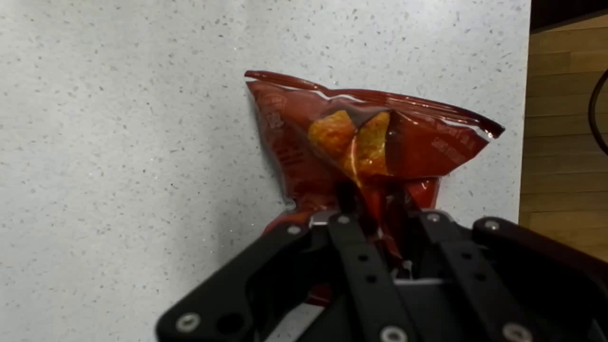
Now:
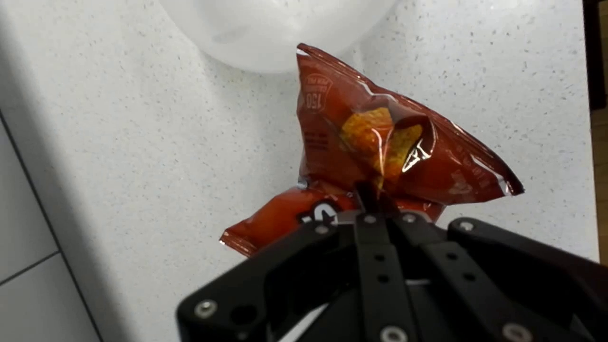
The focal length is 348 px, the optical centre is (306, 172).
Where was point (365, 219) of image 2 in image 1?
on the gripper
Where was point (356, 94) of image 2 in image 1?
moved
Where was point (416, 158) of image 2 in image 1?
moved
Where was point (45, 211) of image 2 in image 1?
out of view
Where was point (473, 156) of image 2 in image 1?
moved
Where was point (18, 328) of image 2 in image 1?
out of view
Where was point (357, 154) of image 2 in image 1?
moved
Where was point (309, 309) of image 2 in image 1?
on the gripper
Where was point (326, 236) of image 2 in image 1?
on the gripper
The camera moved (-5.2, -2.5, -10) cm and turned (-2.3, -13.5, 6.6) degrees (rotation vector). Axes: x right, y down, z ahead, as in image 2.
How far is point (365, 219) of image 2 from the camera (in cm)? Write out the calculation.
Same point in image 1: it moves with the camera, so can't triangulate
Depth ≈ 12.8 cm
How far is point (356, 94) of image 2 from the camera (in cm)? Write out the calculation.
Same point in image 1: it moved, so can't triangulate
Depth ≈ 15.7 cm
